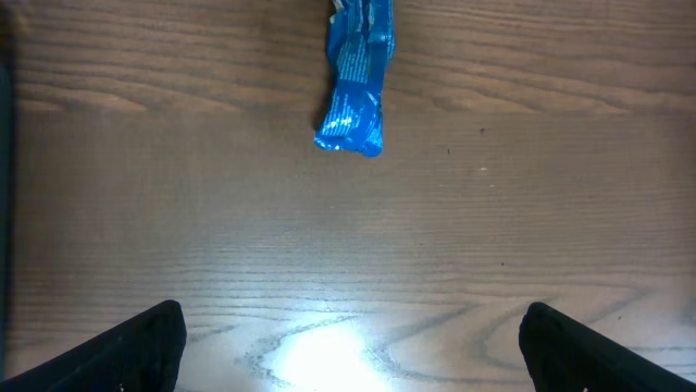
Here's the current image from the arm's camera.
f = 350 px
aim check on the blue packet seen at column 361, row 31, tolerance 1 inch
no

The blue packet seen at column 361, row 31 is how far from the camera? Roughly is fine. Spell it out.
eleven inches

